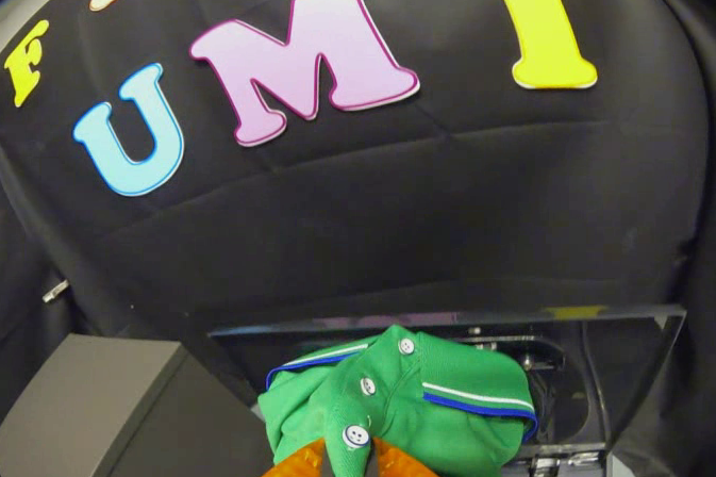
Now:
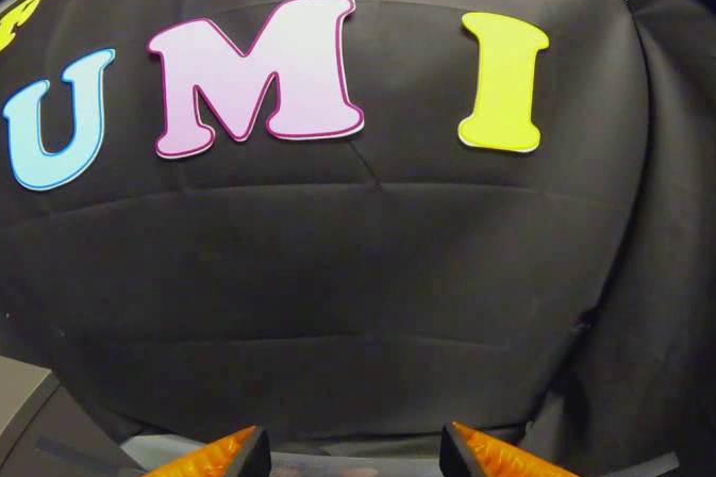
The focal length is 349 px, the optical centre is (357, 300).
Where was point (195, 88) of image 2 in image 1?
[252, 81]
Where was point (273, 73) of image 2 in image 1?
[320, 54]
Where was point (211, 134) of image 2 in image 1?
[282, 118]
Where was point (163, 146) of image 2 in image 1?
[241, 136]
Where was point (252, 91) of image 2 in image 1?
[306, 73]
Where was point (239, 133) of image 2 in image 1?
[308, 112]
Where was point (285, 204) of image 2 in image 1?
[366, 160]
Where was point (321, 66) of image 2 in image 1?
[361, 40]
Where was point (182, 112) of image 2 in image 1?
[248, 103]
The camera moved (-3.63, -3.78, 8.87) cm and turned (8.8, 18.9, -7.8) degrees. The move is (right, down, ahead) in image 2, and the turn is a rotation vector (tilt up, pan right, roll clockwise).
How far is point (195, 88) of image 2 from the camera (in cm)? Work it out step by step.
In image 1: (252, 81)
Lens distortion: too large to triangulate
Estimated depth: about 41.5 cm
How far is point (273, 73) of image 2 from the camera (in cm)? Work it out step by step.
In image 1: (320, 54)
Lens distortion: too large to triangulate
Estimated depth: about 40.7 cm
